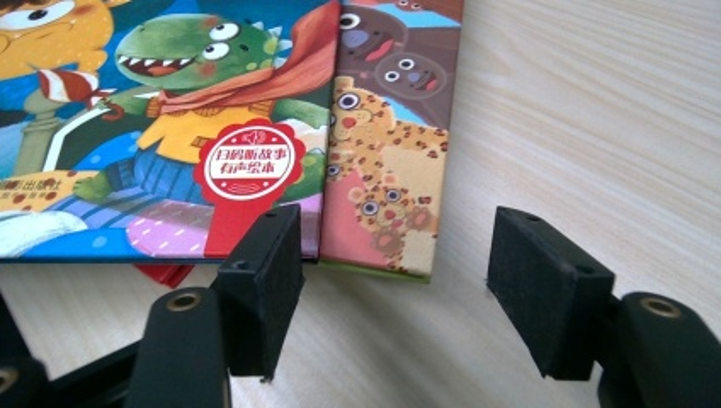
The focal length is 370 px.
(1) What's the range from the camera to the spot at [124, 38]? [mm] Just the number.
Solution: 163
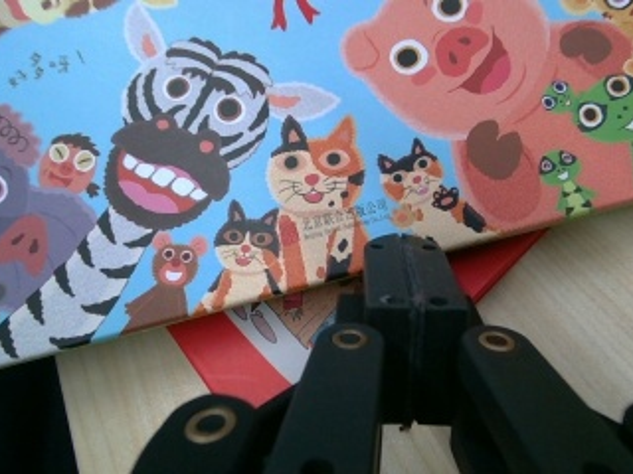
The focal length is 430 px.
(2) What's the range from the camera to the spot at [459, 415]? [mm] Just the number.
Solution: 70
